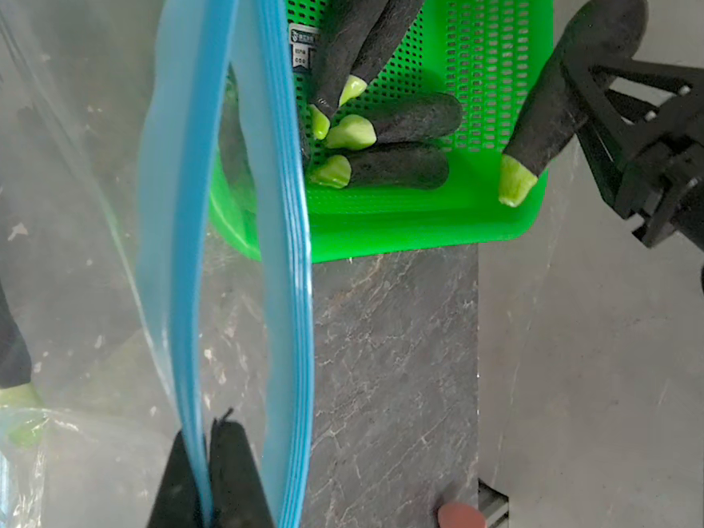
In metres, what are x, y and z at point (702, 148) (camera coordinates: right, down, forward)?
(0.167, -0.058, 0.314)

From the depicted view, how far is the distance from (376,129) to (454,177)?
108 millimetres

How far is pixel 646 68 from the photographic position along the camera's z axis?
13.63 inches

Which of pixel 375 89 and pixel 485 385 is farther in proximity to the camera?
pixel 485 385

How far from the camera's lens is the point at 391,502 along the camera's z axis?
0.569 meters

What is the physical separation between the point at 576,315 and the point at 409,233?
34.5cm

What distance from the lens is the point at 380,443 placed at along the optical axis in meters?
0.544

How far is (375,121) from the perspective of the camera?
0.445 metres

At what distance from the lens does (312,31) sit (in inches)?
15.61

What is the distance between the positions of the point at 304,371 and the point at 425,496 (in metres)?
0.552

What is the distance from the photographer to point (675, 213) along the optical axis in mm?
338

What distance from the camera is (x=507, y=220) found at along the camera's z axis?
493 millimetres

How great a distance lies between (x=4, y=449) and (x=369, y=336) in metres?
0.312

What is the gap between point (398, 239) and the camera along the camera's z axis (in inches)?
15.57

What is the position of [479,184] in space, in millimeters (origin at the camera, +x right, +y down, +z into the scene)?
(109, -71, 522)

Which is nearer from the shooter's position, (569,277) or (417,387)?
(417,387)

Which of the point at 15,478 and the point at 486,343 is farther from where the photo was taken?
the point at 486,343

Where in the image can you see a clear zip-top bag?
[76, 34]
